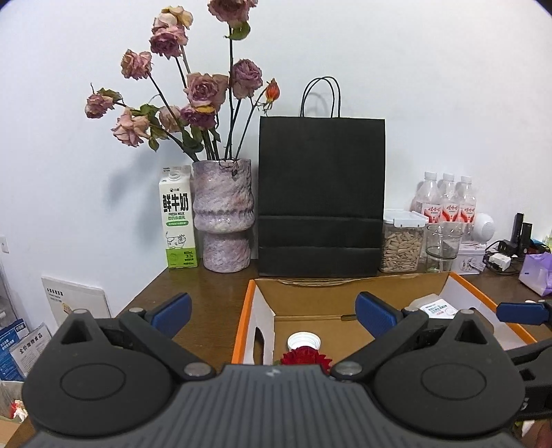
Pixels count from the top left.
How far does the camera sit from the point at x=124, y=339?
It's roughly 3 inches from the lens.

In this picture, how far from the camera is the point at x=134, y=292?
Looks like 29 inches.

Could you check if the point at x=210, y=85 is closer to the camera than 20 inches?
yes

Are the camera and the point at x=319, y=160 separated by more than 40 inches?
no

